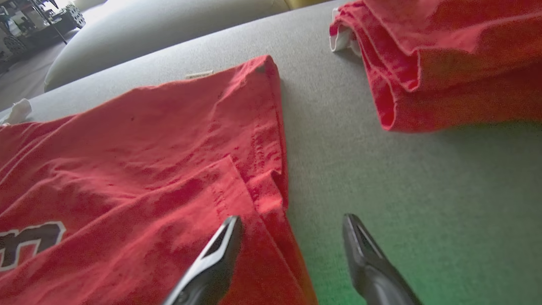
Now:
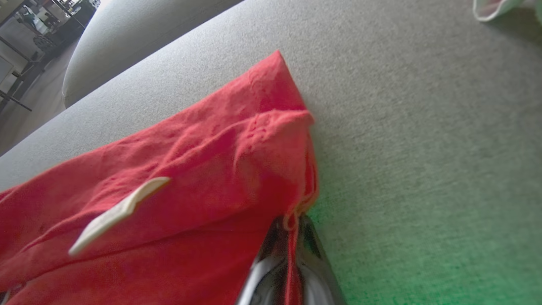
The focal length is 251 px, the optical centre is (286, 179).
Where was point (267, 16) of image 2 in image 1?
[228, 40]
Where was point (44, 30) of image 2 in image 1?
[17, 32]
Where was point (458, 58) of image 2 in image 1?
[316, 66]
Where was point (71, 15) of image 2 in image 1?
[50, 24]
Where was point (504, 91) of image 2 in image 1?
[329, 79]
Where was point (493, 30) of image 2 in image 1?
[335, 55]
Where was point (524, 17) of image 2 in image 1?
[349, 51]
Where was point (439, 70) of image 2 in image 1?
[306, 70]
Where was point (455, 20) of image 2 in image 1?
[321, 51]
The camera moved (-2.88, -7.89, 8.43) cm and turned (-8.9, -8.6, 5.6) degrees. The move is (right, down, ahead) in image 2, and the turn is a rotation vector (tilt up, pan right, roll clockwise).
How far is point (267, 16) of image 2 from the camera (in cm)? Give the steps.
Match in image 1: (228, 40)
Lens distortion: small
Without the rotation = (228, 40) rotated by (8.9, 8.6, -5.6) degrees = (247, -6)
Parallax in y = -6 - 16 = -22 px
Pixels from centre = -6 - 179 = -185 px
Depth = (focal length * move down - pixels from centre * move ahead) / parallax = (251 * (-7.89) - (-185) * 8.43) / (-22) = (-1980.39 - (-1559.55)) / (-22) = -420.84 / (-22) = 19.1 cm
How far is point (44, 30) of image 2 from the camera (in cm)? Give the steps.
Match in image 1: (17, 32)
Lens distortion: too large to triangulate
Depth by eye ~ 196.8 cm
